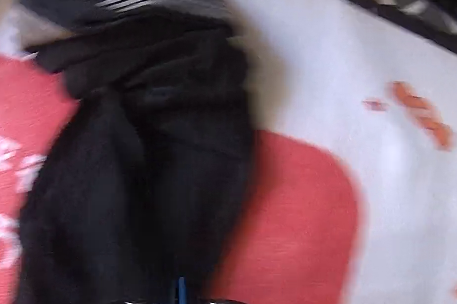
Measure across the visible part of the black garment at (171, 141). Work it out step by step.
Physical span ≈ 9.5 cm
Endpoints: (57, 138), (252, 144)
Span in pixels = √((252 - 57)² + (144 - 138)²) = 195 px
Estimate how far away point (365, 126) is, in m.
0.175
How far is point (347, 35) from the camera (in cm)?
19.5
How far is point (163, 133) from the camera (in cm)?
16.7
